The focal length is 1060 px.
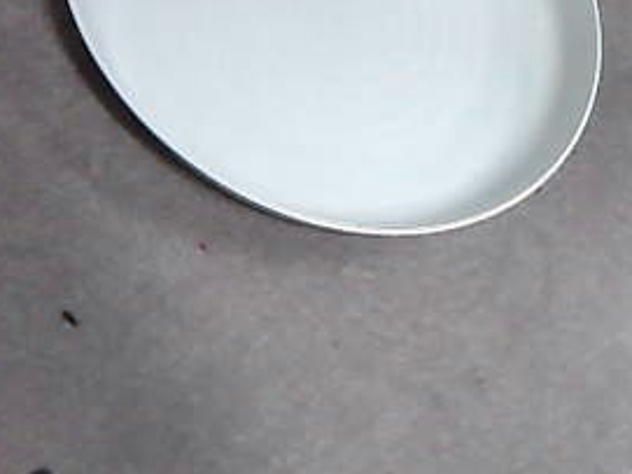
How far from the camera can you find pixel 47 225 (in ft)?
1.022

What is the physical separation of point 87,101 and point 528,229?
14.9 centimetres

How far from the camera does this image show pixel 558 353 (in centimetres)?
34.4

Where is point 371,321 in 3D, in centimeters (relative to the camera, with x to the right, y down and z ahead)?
(1.7, 2.6, 32.9)

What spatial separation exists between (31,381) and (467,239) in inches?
5.62

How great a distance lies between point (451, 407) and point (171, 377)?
0.086 meters

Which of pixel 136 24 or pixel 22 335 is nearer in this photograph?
pixel 22 335

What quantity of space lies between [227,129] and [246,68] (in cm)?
2.4

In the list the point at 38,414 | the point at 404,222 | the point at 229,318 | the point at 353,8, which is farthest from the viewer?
the point at 353,8

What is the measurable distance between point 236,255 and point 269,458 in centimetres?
6.2

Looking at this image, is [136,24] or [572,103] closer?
[136,24]

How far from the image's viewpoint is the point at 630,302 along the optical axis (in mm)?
360

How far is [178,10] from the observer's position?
345mm

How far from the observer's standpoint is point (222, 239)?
0.325 m

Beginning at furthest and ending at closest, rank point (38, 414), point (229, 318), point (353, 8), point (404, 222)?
point (353, 8) → point (404, 222) → point (229, 318) → point (38, 414)

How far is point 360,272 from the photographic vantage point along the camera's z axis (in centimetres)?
33.4

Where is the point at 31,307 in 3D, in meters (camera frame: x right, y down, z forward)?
(-0.077, 0.019, 0.302)

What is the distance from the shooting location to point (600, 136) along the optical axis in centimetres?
38.3

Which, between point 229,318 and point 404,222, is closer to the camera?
point 229,318

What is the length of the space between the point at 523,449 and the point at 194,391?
10.4 cm

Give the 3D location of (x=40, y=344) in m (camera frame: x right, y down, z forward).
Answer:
(-0.074, 0.029, 0.299)

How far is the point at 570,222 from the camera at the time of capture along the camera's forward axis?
0.365 metres

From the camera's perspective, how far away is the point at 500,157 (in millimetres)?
359
